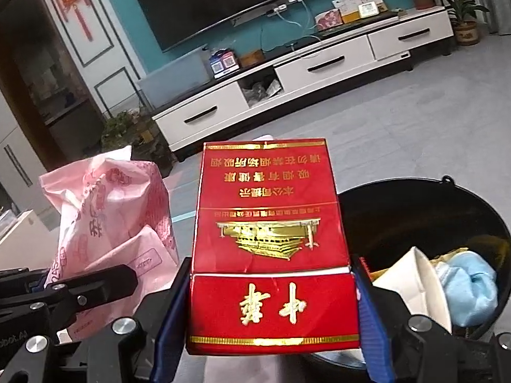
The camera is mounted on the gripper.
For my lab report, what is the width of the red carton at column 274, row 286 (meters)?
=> Around 0.055 m, I'd say.
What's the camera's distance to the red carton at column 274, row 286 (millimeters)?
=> Somewhere near 102 mm.
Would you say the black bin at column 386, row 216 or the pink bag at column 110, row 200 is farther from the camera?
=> The black bin lies farther out.
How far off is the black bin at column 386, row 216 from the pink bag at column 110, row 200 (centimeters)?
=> About 29.4 cm, straight-line.
